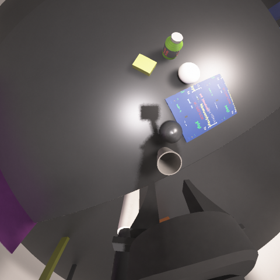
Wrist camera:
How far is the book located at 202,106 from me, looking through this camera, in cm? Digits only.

39.6

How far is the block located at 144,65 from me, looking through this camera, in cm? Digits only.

35.6

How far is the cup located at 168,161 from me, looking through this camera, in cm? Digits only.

42.2

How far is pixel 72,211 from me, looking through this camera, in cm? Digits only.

49.2

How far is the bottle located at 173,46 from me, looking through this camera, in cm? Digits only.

29.6

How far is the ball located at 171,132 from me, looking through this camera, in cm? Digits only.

35.6

